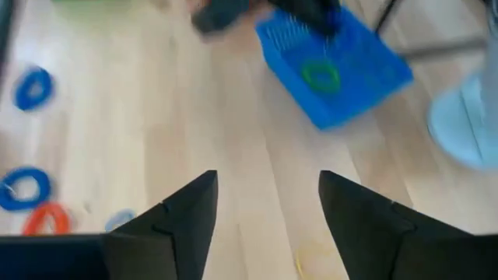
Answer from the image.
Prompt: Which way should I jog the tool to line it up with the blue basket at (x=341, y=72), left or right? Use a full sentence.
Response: The lateral correction needed for the blue basket at (x=341, y=72) is to the right.

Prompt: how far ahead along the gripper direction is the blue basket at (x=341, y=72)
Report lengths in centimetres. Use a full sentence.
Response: Counting only the direction the gripper points, the blue basket at (x=341, y=72) is ahead of the jaw tips by 25 centimetres.

